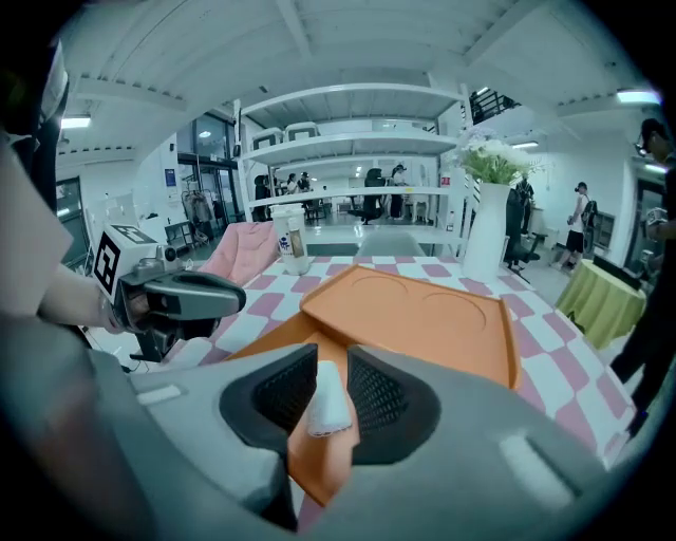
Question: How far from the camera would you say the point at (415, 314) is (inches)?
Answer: 6.8 inches.

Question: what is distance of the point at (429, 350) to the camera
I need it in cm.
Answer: 12.6 centimetres.

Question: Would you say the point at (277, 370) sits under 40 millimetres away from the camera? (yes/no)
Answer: No.

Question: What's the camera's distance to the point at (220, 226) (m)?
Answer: 4.694 metres.

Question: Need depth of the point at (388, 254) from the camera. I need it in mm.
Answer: 755 millimetres.

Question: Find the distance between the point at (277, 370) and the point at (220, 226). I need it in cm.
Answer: 621.1 centimetres.

